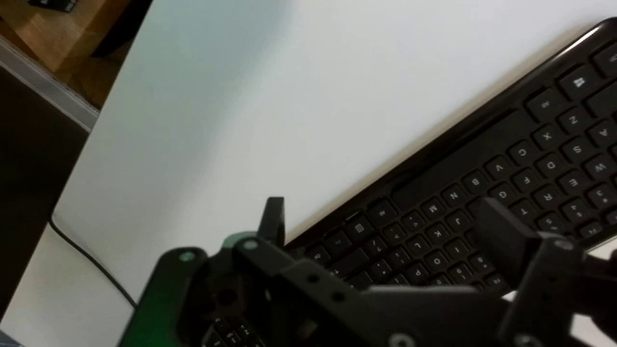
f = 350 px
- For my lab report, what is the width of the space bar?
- approximately 18 mm
